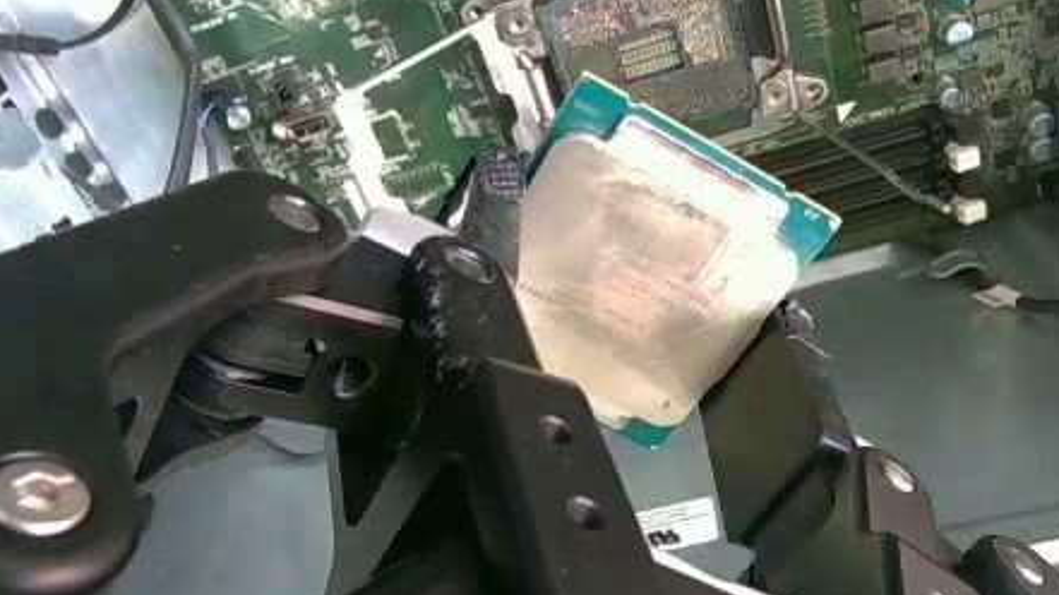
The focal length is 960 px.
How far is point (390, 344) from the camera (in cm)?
10.8
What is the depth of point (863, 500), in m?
0.11
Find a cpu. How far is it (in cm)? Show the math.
Position in the image: (632, 265)
Edge pixels: (521, 204), (751, 337)
Size in the image = √((751 − 521)² + (337 − 204)²) = 266 px
Physical size ≈ 4.1 cm
Depth = focal length × physical size ÷ size in the image = 960 × 4.1 ÷ 266 = 14.8 cm
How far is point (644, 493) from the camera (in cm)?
28.0
